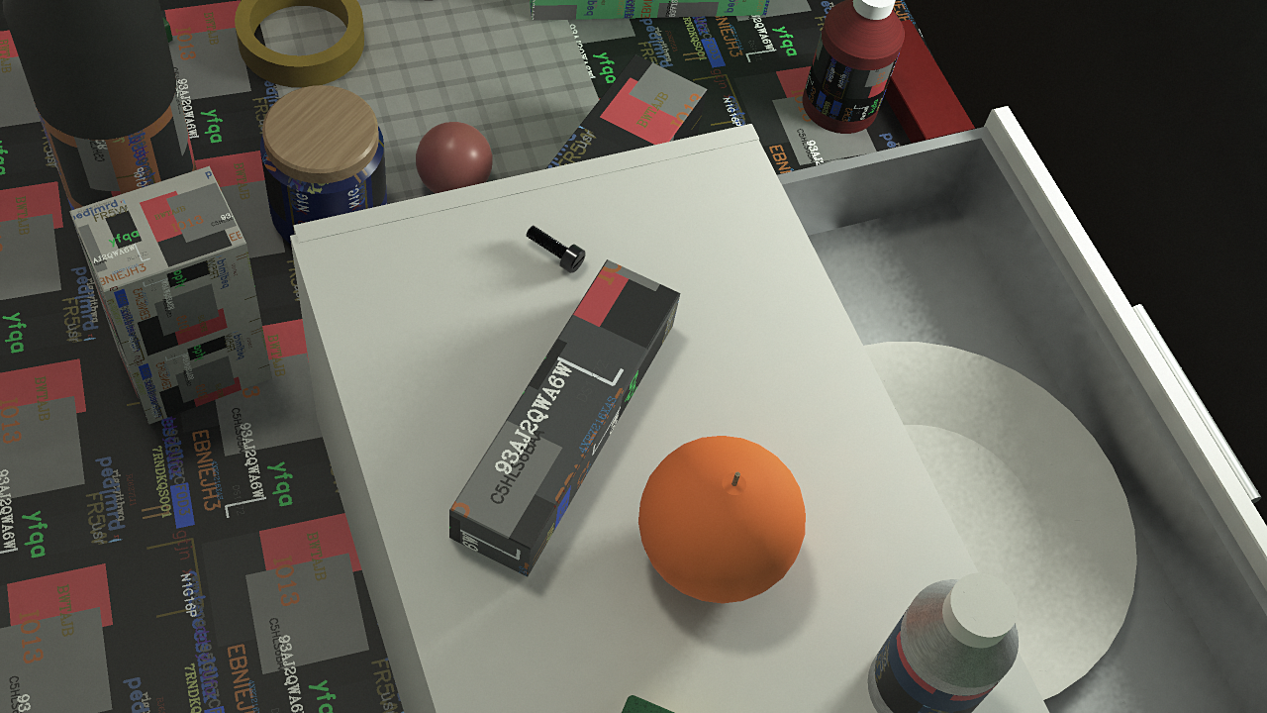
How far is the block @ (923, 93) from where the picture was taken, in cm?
122.1
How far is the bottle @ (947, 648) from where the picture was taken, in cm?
67.3
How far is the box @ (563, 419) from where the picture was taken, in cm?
77.5
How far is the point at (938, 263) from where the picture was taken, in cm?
101.7
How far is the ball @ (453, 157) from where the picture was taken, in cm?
109.9
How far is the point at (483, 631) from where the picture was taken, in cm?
74.8
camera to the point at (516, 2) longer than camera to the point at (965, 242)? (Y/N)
Y
